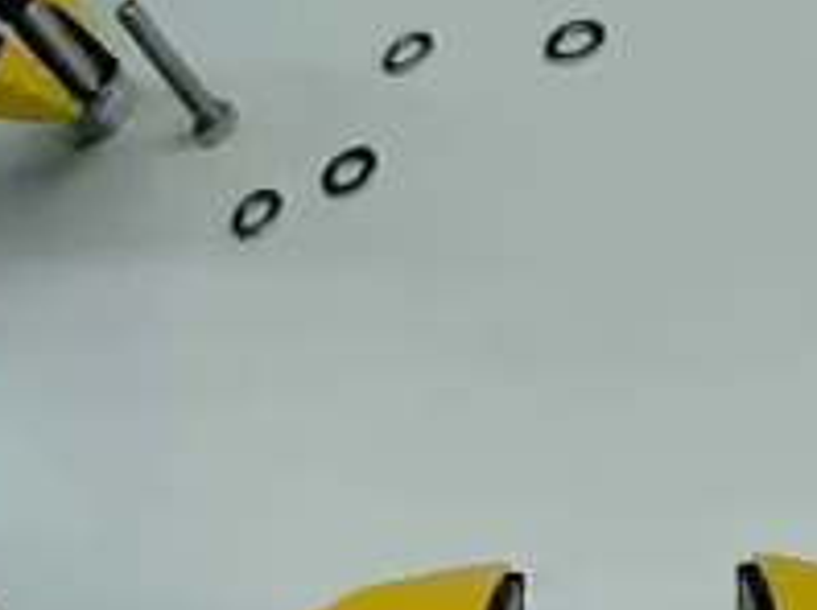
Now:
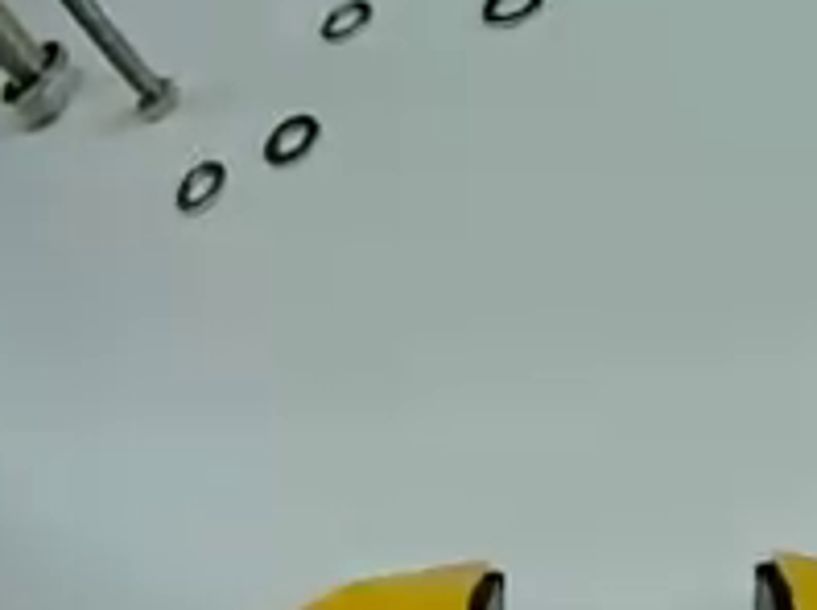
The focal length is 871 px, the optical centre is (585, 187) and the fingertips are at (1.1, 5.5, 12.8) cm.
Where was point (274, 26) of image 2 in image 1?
[336, 55]
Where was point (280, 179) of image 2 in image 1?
[337, 208]
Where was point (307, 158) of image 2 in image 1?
[364, 189]
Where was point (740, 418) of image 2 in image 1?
[776, 448]
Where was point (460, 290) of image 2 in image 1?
[513, 323]
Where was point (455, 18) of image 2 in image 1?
[518, 53]
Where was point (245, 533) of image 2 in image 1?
[283, 554]
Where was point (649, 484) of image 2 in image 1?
[682, 510]
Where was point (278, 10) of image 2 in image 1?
[341, 38]
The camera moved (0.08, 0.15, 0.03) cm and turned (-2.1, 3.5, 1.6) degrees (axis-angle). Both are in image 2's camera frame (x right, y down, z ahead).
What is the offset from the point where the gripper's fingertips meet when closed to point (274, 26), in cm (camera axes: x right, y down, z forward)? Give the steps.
Match in image 1: (336, 55)
Lens distortion: too large to triangulate
Estimated depth ≈ 29.9 cm
Right of the camera ≈ -11.3 cm
Down from the camera ≈ -5.8 cm
Offset = (right, down, depth) − fingertips = (-11.3, -5.8, 29.9) − (1.1, 5.5, 12.8) = (-12.4, -11.3, 17.1) cm
Between the fingers? no
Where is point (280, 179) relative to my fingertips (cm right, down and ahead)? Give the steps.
Match in image 1: (337, 208)
Lens distortion: small
With the camera's turn undone = (337, 208) rotated by (2.1, -3.5, -1.6) degrees = (279, 184)
Shift in y = 184 − 179 = 5 px, too small to triangulate
Estimated depth ≈ 24.5 cm
Right of the camera ≈ -9.0 cm
Down from the camera ≈ -0.2 cm
Offset = (right, down, depth) − fingertips = (-9.0, -0.2, 24.5) − (1.1, 5.5, 12.8) = (-10.1, -5.7, 11.7) cm
Between the fingers? no
